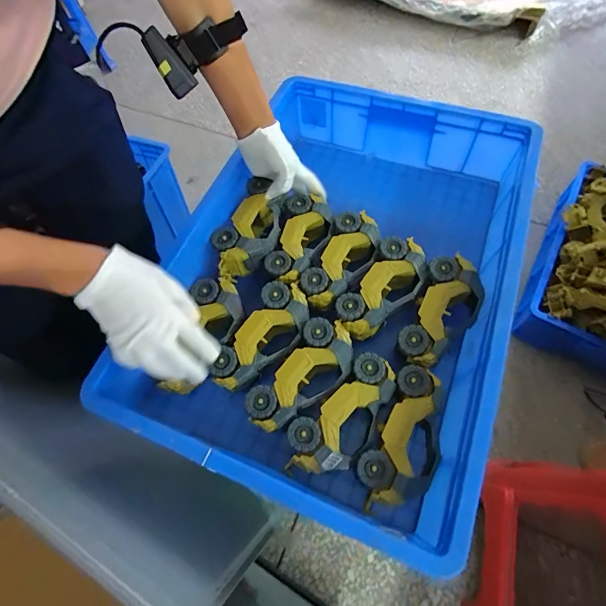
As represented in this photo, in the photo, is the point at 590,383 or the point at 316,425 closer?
the point at 316,425

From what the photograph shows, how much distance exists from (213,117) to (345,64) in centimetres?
64.8

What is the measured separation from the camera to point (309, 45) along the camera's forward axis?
1.670m

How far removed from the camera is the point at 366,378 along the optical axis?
1.474 feet

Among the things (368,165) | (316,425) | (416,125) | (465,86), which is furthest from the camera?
(465,86)

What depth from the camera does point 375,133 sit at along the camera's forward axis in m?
0.637

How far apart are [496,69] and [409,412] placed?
5.836ft

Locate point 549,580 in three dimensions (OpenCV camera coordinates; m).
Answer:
(0.506, 0.571, 0.766)

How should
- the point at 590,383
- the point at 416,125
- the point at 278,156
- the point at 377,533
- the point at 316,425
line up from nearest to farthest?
the point at 377,533 < the point at 316,425 < the point at 278,156 < the point at 416,125 < the point at 590,383

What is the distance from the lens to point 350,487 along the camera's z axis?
0.451m

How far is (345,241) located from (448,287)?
0.502ft

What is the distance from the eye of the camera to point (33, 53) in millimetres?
375

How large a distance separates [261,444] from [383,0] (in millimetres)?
2086

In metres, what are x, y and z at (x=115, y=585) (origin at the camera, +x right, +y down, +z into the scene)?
(-0.156, 0.236, 0.311)

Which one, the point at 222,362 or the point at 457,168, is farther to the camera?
the point at 457,168

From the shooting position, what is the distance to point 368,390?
442mm

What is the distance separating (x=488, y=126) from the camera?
55.7 cm

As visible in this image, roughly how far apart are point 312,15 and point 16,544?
215.0 centimetres

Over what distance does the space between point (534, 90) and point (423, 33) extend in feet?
1.851

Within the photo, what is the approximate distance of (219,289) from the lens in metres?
0.510

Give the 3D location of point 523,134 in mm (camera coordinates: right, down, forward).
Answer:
(317, -242, 535)

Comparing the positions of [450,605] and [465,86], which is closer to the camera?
[450,605]

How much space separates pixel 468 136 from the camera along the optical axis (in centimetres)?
58.1
